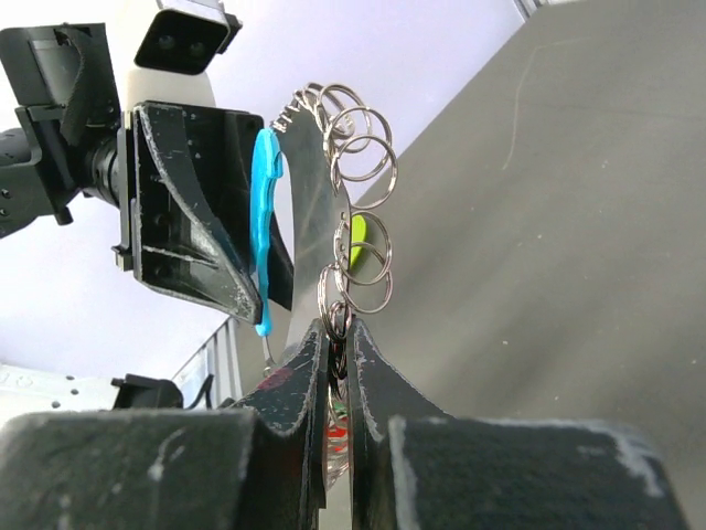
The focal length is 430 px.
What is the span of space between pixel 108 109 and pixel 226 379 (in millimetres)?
450

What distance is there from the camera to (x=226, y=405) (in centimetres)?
56.9

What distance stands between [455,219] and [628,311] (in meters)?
0.224

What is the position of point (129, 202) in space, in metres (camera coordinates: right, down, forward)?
(-0.122, -0.036, 0.235)

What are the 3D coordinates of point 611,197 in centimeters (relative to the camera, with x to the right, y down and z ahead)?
(21.5, -5.9, 35.6)

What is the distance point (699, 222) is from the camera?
29.3 centimetres

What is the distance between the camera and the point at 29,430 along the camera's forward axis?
0.033 m

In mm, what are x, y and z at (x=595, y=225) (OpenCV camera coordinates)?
(197, -35, 350)

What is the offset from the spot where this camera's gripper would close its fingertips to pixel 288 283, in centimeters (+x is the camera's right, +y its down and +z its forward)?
(-3.1, -1.2, 8.4)

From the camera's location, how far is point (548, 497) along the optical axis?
0.030m

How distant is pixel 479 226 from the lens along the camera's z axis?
0.448m

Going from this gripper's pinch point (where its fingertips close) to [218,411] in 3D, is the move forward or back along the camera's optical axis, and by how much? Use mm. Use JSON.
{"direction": "back", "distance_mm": 114}

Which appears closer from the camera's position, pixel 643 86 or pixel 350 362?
pixel 350 362

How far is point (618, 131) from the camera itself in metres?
0.394

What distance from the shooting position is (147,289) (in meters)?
0.705

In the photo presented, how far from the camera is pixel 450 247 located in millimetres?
461

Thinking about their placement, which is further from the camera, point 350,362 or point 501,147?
point 501,147

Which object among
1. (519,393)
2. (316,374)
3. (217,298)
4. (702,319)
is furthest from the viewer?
(519,393)

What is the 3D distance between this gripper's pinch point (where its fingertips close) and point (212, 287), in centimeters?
10.5

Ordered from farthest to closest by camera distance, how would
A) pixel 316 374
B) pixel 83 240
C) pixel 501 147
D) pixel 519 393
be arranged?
pixel 83 240
pixel 501 147
pixel 519 393
pixel 316 374

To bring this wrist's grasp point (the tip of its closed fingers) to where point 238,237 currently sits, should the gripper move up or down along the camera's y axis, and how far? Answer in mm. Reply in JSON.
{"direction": "up", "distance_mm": 38}

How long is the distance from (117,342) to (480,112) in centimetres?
67.9

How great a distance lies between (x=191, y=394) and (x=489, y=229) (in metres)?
0.521

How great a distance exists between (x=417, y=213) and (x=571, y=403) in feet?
1.036

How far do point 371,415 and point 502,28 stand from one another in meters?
0.796

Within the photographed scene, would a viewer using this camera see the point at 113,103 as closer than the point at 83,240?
Yes

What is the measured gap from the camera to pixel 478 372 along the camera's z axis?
0.344 metres
